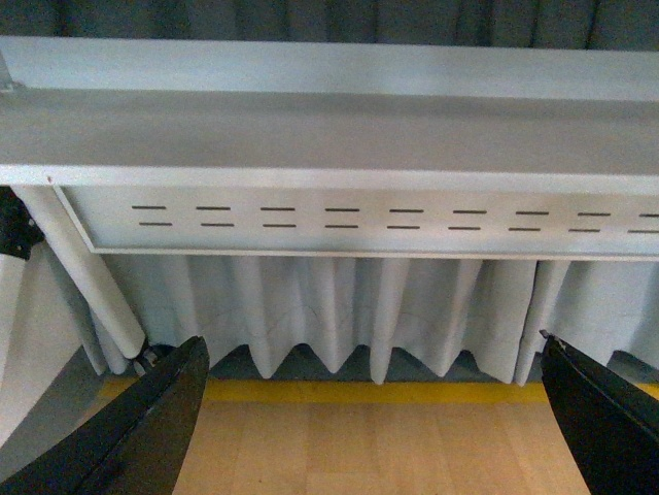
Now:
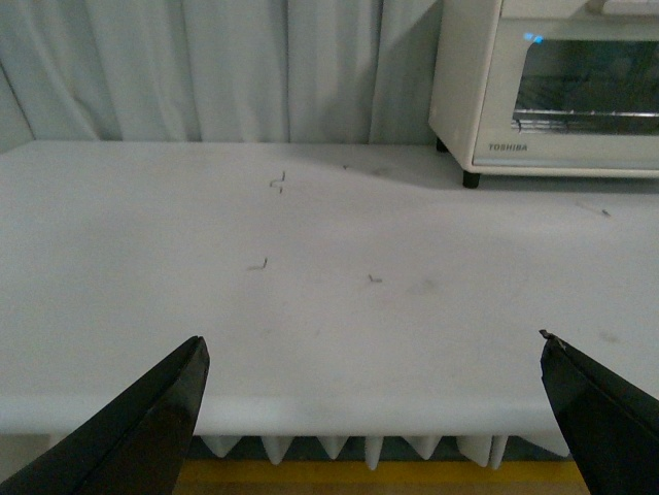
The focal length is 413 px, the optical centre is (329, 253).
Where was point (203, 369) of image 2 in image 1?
on the gripper
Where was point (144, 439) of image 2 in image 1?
on the gripper
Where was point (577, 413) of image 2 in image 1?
on the gripper
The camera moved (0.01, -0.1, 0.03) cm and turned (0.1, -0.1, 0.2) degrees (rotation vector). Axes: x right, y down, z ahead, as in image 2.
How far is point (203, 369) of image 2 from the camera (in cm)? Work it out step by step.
In image 1: it moves with the camera, so can't triangulate
Estimated depth ≈ 9.9 cm
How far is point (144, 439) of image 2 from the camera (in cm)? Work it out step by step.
In image 1: it moves with the camera, so can't triangulate
Estimated depth ≈ 7.3 cm
